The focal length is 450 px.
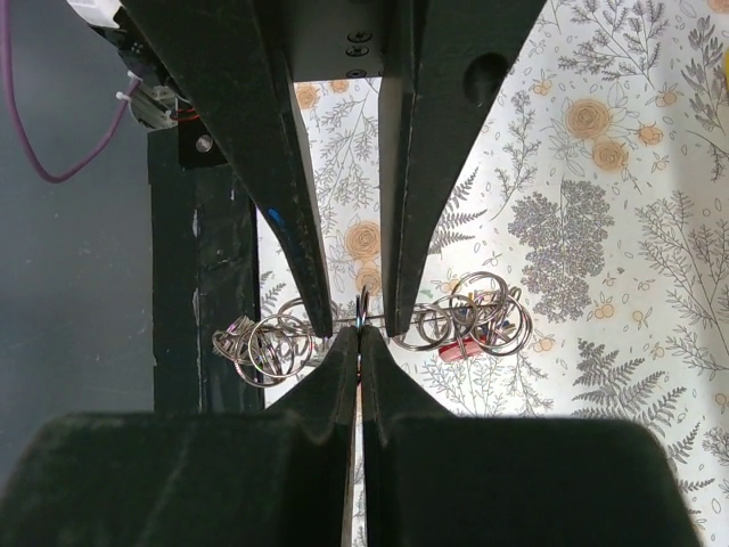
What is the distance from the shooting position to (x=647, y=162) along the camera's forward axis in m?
0.398

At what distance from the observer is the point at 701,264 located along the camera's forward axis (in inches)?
14.85

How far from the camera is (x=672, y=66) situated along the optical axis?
405 millimetres

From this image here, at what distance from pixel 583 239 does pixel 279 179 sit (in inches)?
14.76

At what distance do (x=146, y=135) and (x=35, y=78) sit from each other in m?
0.198

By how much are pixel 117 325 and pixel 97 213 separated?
137mm

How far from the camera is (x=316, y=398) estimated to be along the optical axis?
0.086 m

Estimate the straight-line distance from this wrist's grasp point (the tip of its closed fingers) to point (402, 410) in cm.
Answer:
7.0

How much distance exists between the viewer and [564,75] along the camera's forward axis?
0.426 m

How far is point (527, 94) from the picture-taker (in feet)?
1.412

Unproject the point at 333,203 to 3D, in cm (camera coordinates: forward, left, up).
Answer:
(45.7, 3.2, 7.7)

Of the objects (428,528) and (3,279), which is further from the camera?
(3,279)

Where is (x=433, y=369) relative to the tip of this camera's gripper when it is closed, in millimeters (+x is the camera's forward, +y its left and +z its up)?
(263, -64, -65)

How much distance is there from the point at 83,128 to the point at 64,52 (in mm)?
115

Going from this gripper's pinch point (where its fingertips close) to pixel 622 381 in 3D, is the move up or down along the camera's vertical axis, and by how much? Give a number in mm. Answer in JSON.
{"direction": "down", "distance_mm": 68}

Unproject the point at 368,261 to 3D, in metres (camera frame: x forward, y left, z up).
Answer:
(0.440, -0.003, 0.017)

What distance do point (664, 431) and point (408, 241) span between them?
374 mm

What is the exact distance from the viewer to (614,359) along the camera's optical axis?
38.1 centimetres

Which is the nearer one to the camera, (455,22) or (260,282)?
(455,22)

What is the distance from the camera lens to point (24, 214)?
0.545 meters

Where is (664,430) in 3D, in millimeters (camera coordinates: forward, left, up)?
(366, -248, -125)

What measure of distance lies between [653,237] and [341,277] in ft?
0.931

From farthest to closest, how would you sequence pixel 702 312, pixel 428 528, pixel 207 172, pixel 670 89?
pixel 207 172
pixel 670 89
pixel 702 312
pixel 428 528

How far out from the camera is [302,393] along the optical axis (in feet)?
0.290

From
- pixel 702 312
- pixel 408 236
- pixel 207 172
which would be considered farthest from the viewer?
pixel 207 172

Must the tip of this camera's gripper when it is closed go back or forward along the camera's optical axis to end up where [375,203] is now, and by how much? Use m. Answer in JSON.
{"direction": "forward", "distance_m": 0.299}

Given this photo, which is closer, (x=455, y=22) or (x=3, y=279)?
(x=455, y=22)
